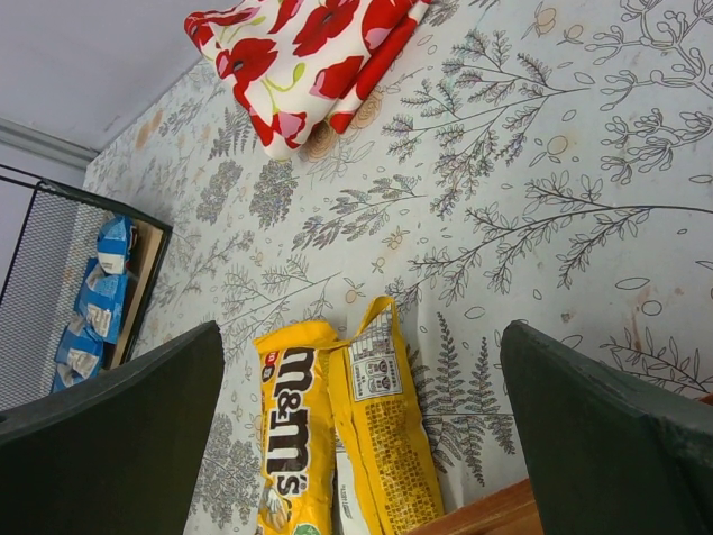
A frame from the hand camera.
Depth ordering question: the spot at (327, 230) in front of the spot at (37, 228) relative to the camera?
yes
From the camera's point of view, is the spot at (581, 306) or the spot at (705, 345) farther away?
the spot at (581, 306)
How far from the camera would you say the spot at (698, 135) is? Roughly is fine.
7 in
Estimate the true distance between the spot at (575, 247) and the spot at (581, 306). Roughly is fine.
1 in
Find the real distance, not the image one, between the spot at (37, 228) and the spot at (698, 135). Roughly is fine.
34 in
